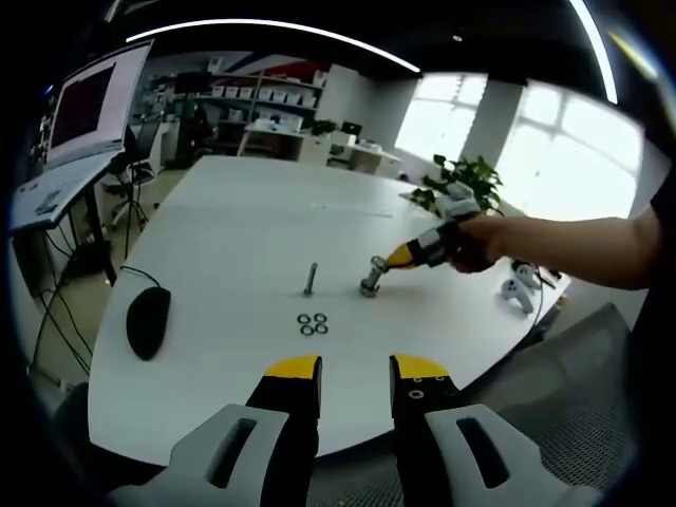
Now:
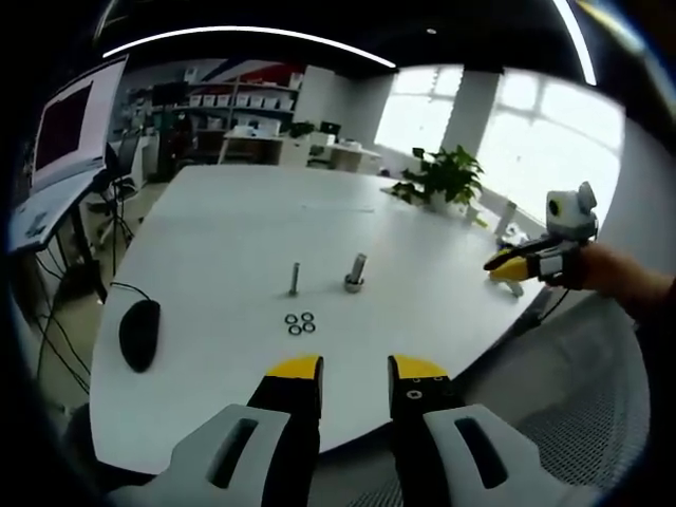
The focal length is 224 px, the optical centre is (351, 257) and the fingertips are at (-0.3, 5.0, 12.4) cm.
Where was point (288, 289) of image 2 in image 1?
[303, 289]
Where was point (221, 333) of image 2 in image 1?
[231, 327]
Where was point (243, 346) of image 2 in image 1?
[252, 343]
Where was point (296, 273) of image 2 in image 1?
[313, 273]
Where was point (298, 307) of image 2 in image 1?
[311, 307]
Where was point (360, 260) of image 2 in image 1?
[376, 265]
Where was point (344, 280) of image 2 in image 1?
[360, 284]
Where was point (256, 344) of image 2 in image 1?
[266, 342]
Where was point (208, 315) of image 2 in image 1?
[219, 307]
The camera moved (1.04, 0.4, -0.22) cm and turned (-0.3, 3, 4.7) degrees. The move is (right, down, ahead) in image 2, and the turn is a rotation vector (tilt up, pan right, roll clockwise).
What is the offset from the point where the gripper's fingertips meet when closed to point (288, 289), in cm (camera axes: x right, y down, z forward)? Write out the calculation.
Match in image 1: (303, 289)
Lens distortion: small
Without the rotation = (303, 289) rotated by (0.3, -3, -4.7) degrees = (293, 293)
Parallax in x = 293 - 288 = 5 px, too small to triangulate
Depth by eye ≈ 35.8 cm
Right of the camera ≈ -10.5 cm
Down from the camera ≈ 5.4 cm
Offset = (right, down, depth) - fingertips = (-10.5, 5.4, 35.8) - (-0.3, 5.0, 12.4) = (-10.2, 0.4, 23.4) cm
Would closing now pinch that exact spot? no
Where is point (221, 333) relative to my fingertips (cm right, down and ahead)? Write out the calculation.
Match in image 1: (231, 327)
Lens distortion: too large to triangulate
Depth by eye ≈ 24.9 cm
Right of the camera ≈ -17.4 cm
Down from the camera ≈ 10.1 cm
Offset = (right, down, depth) - fingertips = (-17.4, 10.1, 24.9) - (-0.3, 5.0, 12.4) = (-17.1, 5.1, 12.5) cm
Would closing now pinch that exact spot? no
